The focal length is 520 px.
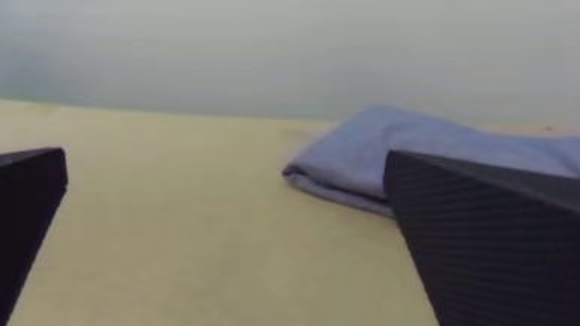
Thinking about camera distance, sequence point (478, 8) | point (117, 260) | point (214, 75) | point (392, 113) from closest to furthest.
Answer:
point (117, 260) → point (392, 113) → point (478, 8) → point (214, 75)

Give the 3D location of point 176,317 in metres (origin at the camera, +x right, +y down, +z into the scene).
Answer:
(-0.062, 0.093, 0.288)

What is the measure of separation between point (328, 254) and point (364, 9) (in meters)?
0.393

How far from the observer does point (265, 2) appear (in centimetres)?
64.5

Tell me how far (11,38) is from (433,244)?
2.541ft

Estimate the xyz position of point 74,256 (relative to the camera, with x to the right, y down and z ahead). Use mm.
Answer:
(-144, 70, 331)

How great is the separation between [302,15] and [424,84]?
0.190 m

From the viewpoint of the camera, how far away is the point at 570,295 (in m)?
0.058

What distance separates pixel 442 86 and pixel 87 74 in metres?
0.504

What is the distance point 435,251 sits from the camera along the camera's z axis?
0.094 metres

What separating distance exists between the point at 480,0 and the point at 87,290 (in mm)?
573

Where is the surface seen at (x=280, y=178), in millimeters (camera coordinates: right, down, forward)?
(-8, 13, 452)

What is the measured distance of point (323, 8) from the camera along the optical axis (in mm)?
643

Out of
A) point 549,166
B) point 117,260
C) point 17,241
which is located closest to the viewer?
point 17,241

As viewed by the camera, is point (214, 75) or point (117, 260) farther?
point (214, 75)

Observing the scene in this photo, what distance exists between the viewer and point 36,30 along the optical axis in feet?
2.246

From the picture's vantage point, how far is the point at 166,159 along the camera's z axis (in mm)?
475

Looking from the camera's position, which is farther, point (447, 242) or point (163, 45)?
point (163, 45)

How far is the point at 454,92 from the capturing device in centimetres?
68.0

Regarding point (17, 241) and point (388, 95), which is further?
point (388, 95)

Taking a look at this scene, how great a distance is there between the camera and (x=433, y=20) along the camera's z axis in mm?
640

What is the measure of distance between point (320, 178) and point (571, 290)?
0.359 metres

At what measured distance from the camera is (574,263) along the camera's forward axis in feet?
0.187
